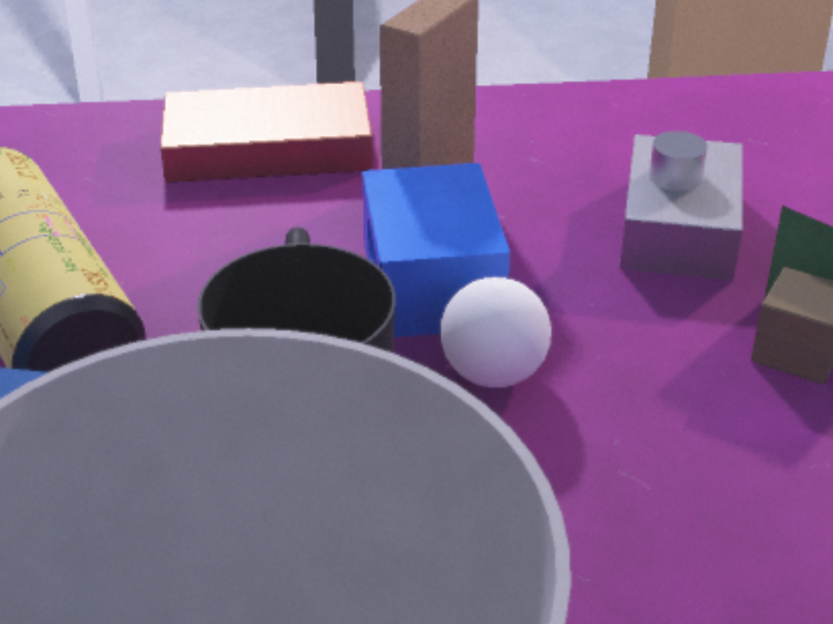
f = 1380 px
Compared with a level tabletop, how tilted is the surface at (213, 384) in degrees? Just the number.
82

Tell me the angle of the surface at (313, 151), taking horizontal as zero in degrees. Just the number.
90

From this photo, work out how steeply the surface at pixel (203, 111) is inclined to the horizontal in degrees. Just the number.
0

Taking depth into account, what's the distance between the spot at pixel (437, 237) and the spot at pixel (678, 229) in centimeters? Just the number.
11

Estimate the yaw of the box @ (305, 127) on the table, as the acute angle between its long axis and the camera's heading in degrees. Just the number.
84

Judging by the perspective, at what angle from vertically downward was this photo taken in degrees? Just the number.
52

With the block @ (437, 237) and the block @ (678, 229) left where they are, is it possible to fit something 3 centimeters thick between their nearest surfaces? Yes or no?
Yes.

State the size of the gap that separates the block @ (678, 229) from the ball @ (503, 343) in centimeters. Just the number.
7

